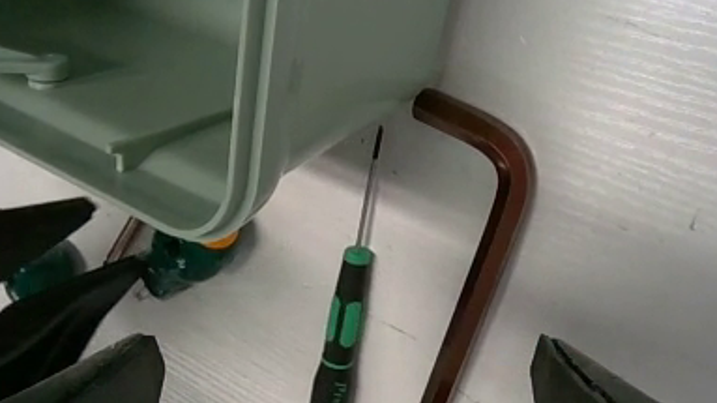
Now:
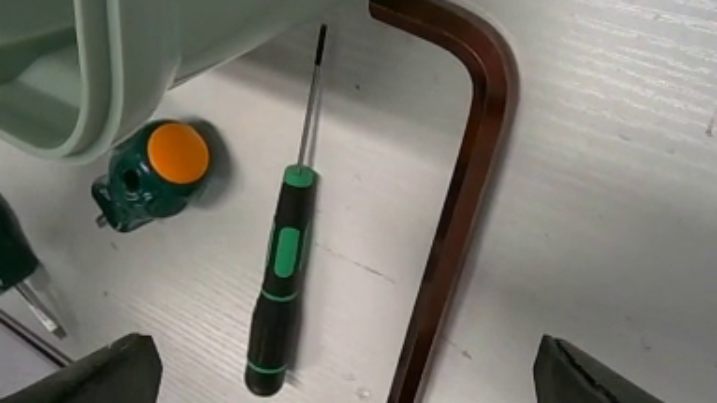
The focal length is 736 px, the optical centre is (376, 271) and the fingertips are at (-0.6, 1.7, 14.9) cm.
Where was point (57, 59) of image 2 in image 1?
[172, 150]
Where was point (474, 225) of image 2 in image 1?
[492, 296]
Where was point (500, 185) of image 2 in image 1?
[517, 262]
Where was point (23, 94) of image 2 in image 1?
[147, 180]
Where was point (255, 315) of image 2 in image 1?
[316, 383]
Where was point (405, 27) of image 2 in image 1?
[443, 128]
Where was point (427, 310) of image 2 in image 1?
[447, 363]
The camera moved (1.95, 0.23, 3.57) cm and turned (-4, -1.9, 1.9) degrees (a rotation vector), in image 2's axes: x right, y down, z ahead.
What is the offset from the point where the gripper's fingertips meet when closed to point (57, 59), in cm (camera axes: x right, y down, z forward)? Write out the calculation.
Same point in image 1: (172, 150)
Lens distortion: small
With the camera's turn undone = (172, 150) rotated by (4, 1.9, -1.9) degrees = (191, 104)
Disparity in x = 191 - 57 = 134 px
Pixels from centre = 191 - 376 = -185 px
Depth = (focal length * move right - pixels from centre * move ahead) / disparity = (736 * 1.95 - (-185) * 3.57) / 134 = (1435.2 - (-660.45)) / 134 = 2095.65 / 134 = 15.6 cm
Right of the camera = (x - centre x) * depth / focal length = (57 - 376) * 15.6 / 736 = -6.8 cm
Down from the camera = (y - centre y) * depth / focal length = (59 - 271) * 15.6 / 736 = -4.5 cm
Offset = (right, down, depth) - fingertips = (-6.8, -4.5, 15.6) - (-0.6, 1.7, 14.9) = (-6.2, -6.2, 0.7) cm
Between the fingers? no
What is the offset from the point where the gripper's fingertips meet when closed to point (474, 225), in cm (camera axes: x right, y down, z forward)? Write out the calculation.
Same point in image 1: (492, 296)
Lens distortion: small
With the camera's turn undone = (492, 296) rotated by (4, 1.9, -1.9) degrees = (517, 240)
Disparity in x = 517 - 474 = 43 px
Pixels from centre = 517 - 376 = 141 px
Depth = (focal length * move right - pixels from centre * move ahead) / disparity = (736 * 1.95 - 141 * 3.57) / 43 = (1435.2 - 503.37) / 43 = 931.83 / 43 = 21.7 cm
Right of the camera = (x - centre x) * depth / focal length = (474 - 376) * 21.7 / 736 = 2.9 cm
Down from the camera = (y - centre y) * depth / focal length = (225 - 271) * 21.7 / 736 = -1.4 cm
Offset = (right, down, depth) - fingertips = (2.9, -1.4, 21.7) - (-0.6, 1.7, 14.9) = (3.5, -3.1, 6.8) cm
Between the fingers? no
